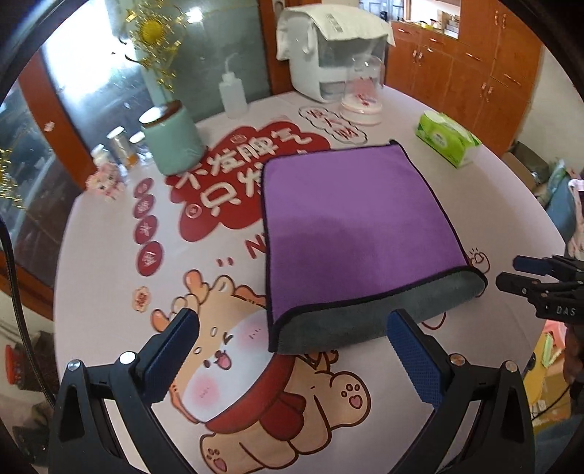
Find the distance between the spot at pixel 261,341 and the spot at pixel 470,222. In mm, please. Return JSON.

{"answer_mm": 379}

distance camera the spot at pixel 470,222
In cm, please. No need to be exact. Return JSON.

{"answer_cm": 29}

